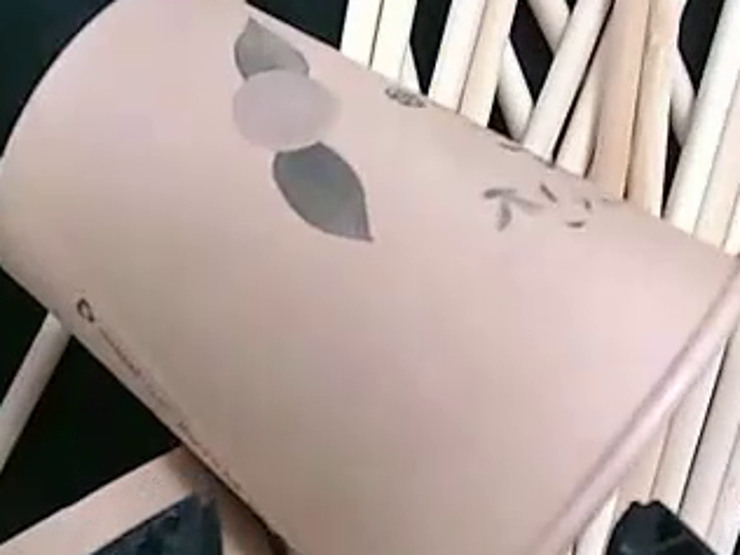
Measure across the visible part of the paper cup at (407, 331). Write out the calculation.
True span ≈ 8.8 cm
Edge pixels: (57, 58), (613, 491)
Span in the image = √((613 − 57)² + (491 − 58)²) = 705 px
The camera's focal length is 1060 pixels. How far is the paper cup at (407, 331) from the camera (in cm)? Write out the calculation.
Distance from the camera = focal length × true span ÷ span in the image = 1060 × 8.8 ÷ 705 = 13.2 cm
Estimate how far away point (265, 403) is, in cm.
12.9
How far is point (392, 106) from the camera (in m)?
0.134
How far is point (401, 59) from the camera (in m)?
0.184
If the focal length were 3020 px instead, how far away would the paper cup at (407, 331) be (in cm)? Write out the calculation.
Distance from the camera = focal length × true span ÷ span in the image = 3020 × 8.8 ÷ 705 = 37.7 cm
